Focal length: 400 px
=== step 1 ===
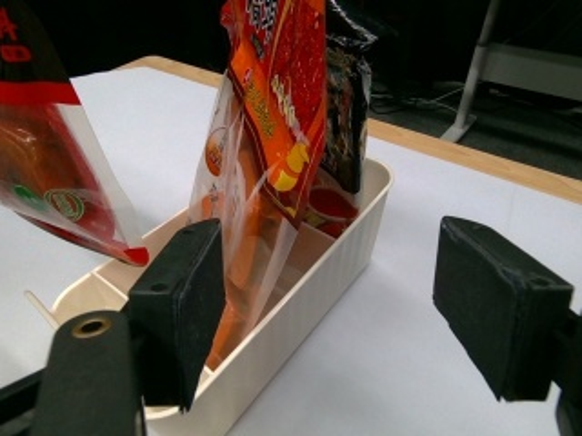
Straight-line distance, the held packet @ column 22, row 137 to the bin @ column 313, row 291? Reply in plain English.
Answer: My estimate is 169mm.
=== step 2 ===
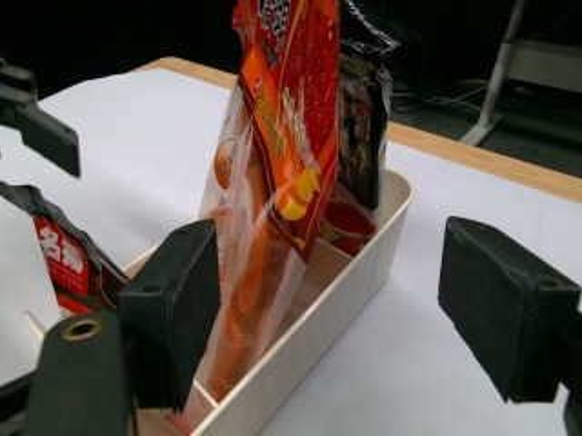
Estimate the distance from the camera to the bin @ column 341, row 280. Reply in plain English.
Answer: That's 219mm.
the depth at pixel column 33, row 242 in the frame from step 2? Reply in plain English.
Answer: I'd say 384mm.
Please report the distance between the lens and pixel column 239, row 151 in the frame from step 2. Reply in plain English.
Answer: I'd say 232mm.
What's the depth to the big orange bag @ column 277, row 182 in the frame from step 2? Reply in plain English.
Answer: The depth is 163mm.
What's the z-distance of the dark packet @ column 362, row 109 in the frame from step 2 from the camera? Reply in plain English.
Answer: 210mm or so.
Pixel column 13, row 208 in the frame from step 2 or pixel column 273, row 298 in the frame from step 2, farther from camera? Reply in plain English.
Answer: That's pixel column 13, row 208 in the frame from step 2.
